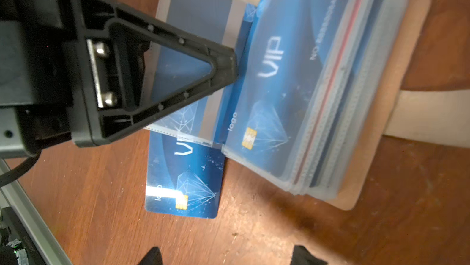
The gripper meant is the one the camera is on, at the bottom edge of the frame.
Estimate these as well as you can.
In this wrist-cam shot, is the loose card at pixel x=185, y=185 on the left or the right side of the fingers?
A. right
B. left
B
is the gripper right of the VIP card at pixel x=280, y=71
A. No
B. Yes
A
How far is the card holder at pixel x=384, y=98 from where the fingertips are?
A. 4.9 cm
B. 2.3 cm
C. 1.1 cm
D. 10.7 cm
D
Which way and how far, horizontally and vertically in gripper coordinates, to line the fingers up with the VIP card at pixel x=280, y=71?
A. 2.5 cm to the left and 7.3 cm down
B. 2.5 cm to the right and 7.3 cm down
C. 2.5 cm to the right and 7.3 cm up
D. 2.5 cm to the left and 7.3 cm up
C
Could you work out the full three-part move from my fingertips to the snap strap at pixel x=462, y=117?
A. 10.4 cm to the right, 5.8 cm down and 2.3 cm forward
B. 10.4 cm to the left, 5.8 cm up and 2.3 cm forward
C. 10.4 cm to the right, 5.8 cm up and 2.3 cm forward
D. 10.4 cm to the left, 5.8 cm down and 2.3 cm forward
C
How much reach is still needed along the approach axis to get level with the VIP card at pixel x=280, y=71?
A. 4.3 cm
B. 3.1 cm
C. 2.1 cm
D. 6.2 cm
A
